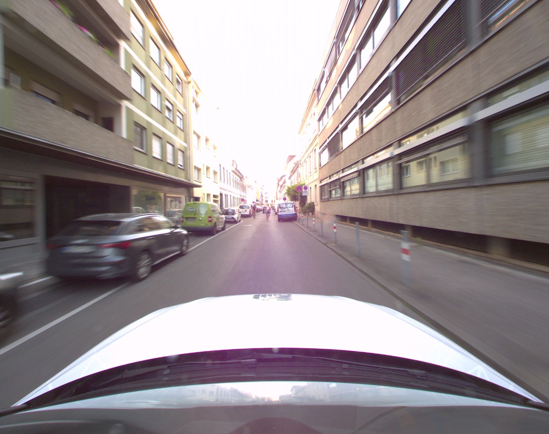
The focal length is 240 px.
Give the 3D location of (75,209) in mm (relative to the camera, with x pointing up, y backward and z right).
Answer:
(386, -11656, -10057)

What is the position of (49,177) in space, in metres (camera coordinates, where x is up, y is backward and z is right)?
(1.33, -7.69, -7.60)

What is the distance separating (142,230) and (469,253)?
8000mm

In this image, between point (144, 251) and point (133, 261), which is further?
point (144, 251)

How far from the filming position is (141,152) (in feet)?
40.1

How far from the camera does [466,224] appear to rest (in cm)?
584

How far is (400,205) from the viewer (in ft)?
28.4

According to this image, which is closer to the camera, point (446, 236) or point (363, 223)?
point (446, 236)

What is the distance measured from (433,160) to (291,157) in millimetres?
53800

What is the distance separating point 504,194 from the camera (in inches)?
191

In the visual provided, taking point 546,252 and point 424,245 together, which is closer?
point 546,252

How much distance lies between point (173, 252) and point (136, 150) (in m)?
7.77

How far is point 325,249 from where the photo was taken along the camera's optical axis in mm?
7872

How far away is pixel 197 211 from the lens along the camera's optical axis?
12265 millimetres

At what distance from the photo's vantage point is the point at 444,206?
6513 millimetres

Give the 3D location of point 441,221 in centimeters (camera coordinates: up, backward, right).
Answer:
(-10, -666, 461)

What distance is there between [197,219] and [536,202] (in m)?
11.8

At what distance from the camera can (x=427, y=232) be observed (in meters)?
7.92

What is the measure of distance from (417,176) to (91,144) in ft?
93.6

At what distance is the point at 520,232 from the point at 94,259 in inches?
315

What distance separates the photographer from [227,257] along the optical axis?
274 inches

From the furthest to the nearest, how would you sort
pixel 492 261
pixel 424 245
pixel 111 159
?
pixel 111 159 > pixel 424 245 > pixel 492 261

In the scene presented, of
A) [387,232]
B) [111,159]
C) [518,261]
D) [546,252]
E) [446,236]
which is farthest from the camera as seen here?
[387,232]
